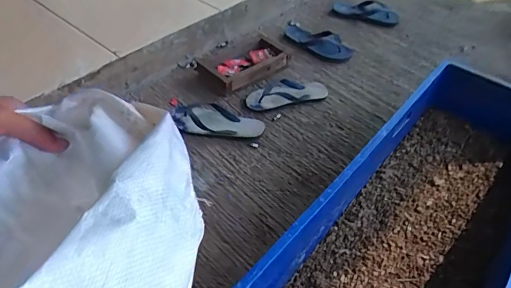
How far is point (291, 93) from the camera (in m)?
1.230
